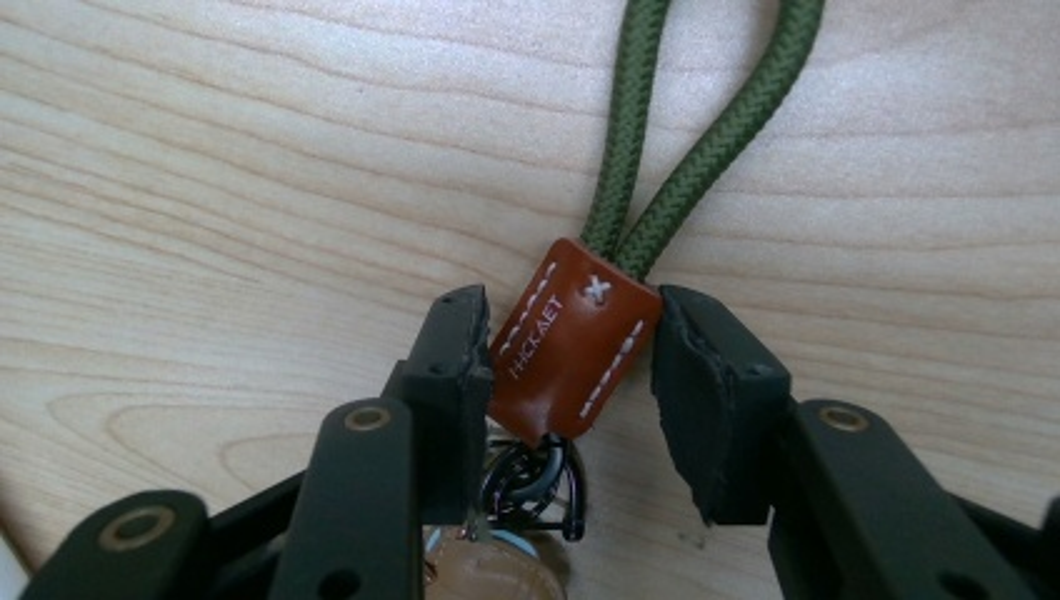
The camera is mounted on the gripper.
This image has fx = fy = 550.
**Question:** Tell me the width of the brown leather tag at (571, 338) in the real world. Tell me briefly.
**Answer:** Approximately 2.0 centimeters.

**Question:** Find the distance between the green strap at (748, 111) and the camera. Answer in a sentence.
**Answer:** The camera is 9.4 centimeters from the green strap at (748, 111).

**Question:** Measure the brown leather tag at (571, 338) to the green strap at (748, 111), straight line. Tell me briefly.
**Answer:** Around 5.1 centimeters.

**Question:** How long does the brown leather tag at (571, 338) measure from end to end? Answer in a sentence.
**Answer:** I'd guess 3.2 centimeters.

